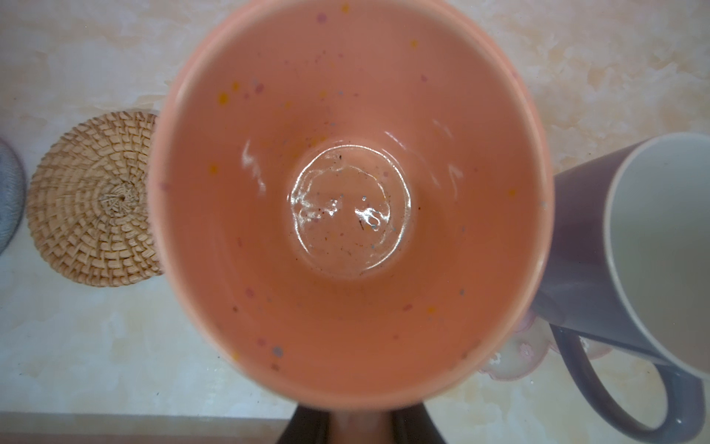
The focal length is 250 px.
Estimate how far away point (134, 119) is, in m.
0.17
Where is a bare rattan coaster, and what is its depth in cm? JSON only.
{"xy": [87, 211], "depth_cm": 15.8}
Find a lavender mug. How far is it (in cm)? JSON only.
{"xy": [644, 213], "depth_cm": 13.8}
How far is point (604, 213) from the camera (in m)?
0.09
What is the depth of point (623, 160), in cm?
9.7
